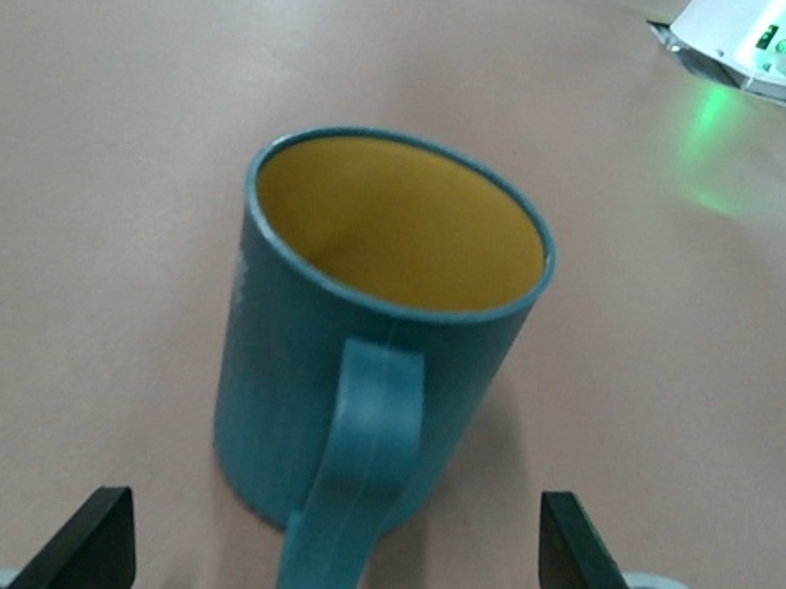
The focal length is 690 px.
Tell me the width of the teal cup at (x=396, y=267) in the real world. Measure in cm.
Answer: around 6.8 cm
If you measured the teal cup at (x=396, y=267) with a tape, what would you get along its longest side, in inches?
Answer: around 4.6 in
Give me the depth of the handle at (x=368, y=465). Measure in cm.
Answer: around 13.2 cm
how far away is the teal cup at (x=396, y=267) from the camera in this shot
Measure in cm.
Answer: around 22.1 cm
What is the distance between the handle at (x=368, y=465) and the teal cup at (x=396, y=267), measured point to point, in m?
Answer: around 0.096 m
